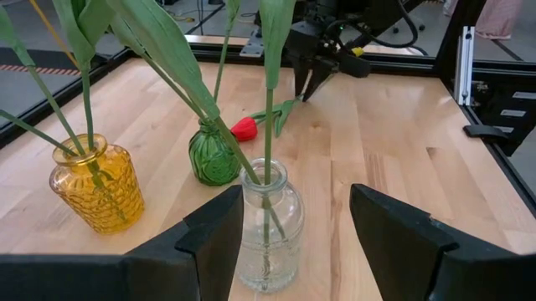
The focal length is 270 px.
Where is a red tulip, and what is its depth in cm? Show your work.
Position in the image: (244, 129)
Edge pixels: (239, 121), (253, 138)
Size in pixels = √((253 - 239)² + (138 - 121)²) = 22 px
Actual size ≈ 3.4 cm
Depth = focal length × actual size / size in pixels = 270 × 3.4 / 22 = 41.7 cm
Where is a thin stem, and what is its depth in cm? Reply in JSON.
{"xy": [60, 145], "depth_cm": 24.4}
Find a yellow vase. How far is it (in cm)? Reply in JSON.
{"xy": [94, 181], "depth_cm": 25.8}
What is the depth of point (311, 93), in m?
0.492
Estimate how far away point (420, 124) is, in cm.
45.5
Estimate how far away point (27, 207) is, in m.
0.326
